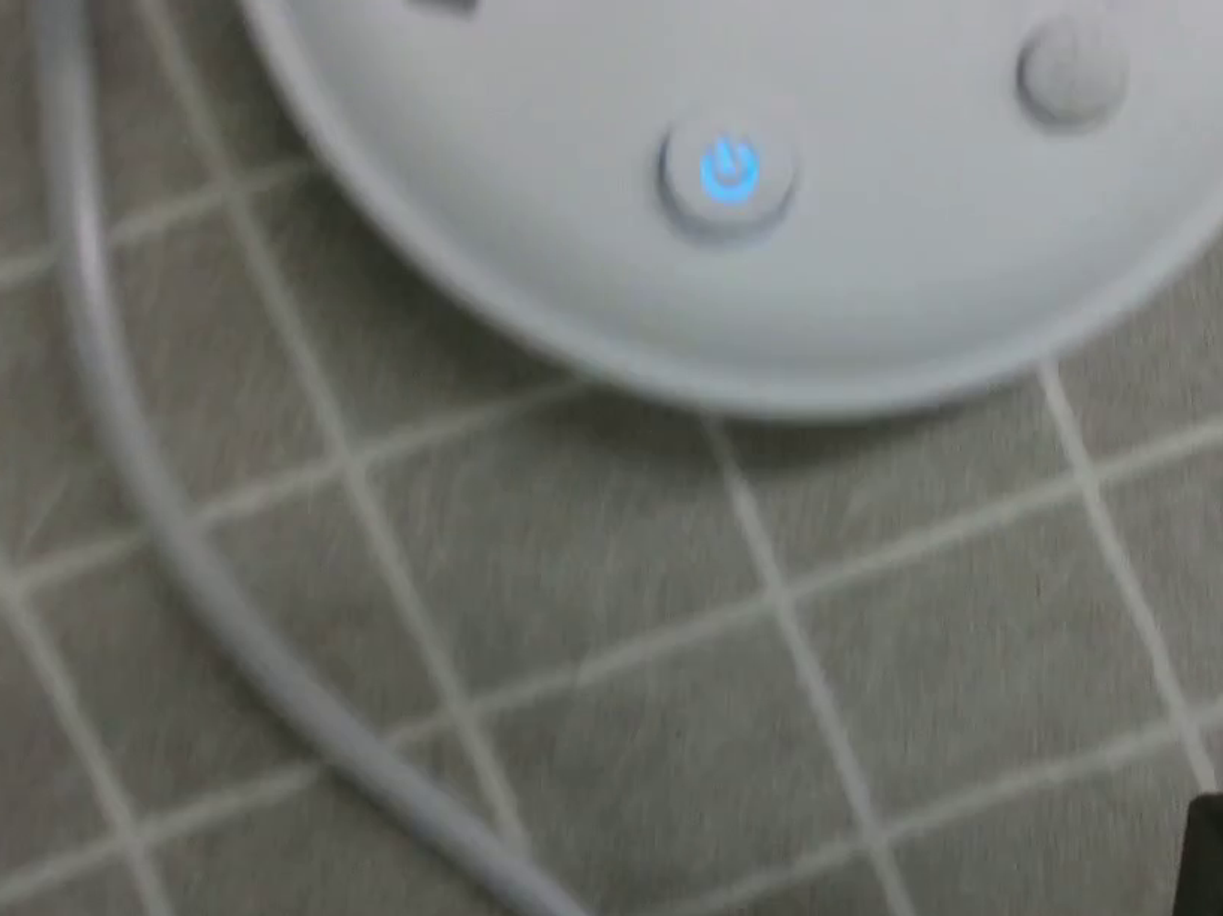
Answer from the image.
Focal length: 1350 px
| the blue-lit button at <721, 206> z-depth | 0.16m |
